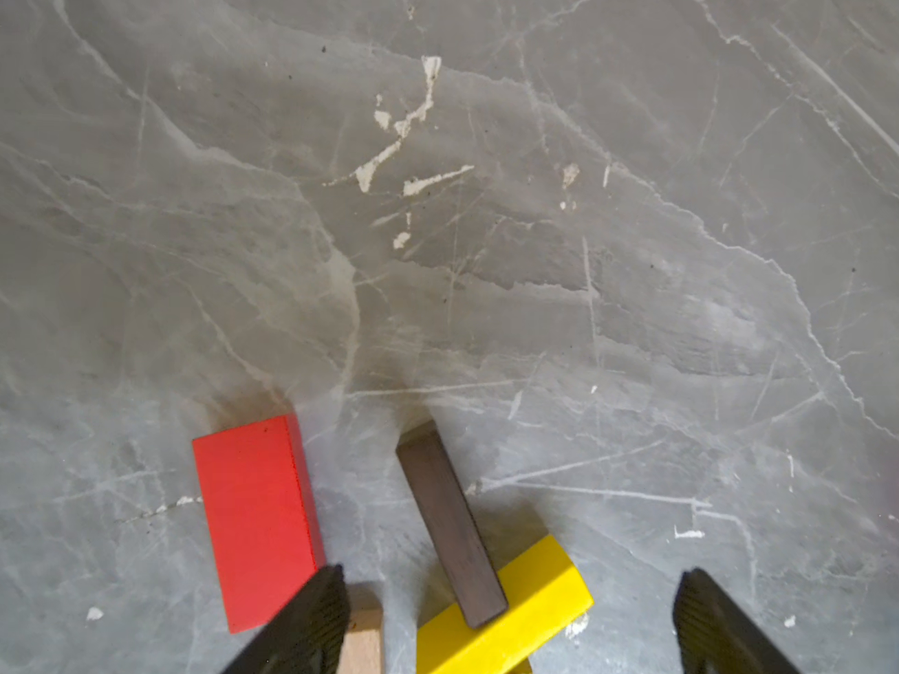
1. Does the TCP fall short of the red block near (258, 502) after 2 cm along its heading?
Yes.
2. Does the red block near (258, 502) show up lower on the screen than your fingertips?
No.
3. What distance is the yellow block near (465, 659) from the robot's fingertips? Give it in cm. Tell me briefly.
About 7.4 cm.
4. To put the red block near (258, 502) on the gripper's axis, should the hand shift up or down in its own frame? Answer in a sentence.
It's down in the gripper's frame.
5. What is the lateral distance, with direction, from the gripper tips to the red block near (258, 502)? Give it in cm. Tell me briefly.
Around 8.1 cm left.
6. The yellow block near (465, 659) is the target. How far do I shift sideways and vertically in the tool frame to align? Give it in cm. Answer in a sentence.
Go 1.2 cm left and 6.8 cm down.
